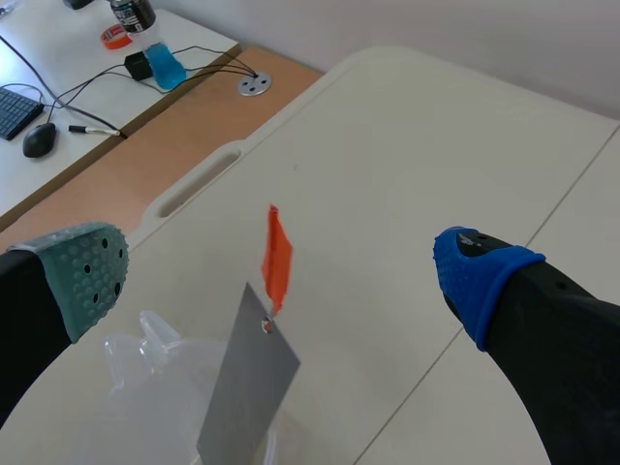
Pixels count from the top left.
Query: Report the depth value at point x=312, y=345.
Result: About 0.268 m.
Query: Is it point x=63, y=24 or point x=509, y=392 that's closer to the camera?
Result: Point x=509, y=392.
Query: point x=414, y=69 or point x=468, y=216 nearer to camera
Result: Point x=468, y=216.
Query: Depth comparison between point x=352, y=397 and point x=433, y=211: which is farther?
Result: Point x=433, y=211.
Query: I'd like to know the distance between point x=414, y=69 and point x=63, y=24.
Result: About 1.191 m.
